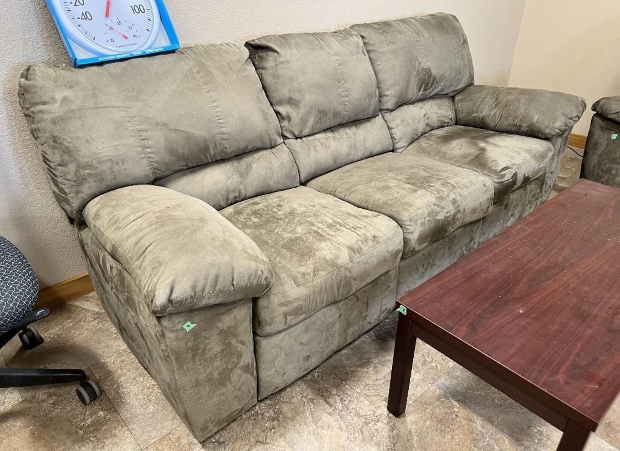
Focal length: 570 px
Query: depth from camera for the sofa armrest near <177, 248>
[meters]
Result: ~1.42 m
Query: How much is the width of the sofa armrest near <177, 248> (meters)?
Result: ~0.31 m
